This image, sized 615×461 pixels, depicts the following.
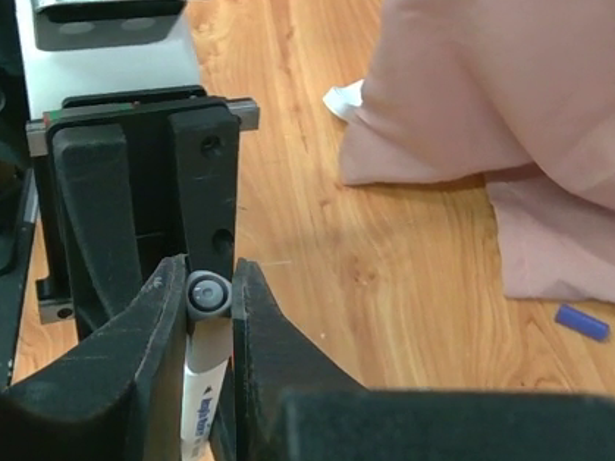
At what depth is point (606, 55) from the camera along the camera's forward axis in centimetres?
34.9

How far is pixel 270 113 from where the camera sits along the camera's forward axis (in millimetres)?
584

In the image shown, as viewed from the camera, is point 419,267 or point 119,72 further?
point 419,267

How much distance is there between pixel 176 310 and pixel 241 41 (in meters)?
0.582

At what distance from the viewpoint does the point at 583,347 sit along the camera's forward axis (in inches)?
16.82

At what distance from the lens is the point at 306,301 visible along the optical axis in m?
0.469

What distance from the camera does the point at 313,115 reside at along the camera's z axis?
1.886 feet

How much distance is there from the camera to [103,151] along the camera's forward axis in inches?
7.31

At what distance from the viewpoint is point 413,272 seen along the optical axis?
472mm

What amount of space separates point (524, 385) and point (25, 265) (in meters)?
0.393

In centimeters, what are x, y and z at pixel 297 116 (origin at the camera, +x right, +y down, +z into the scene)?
(-1.1, -10.5, 57.8)

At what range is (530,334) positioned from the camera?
436 millimetres

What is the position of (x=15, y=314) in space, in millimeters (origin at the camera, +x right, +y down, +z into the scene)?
(-236, 68, 490)

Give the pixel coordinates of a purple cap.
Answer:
(581,322)

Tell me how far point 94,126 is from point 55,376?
12.7 centimetres

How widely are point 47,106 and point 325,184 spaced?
34.7 cm

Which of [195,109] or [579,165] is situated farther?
[579,165]

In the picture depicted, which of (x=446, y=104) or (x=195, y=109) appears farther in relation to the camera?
(x=446, y=104)
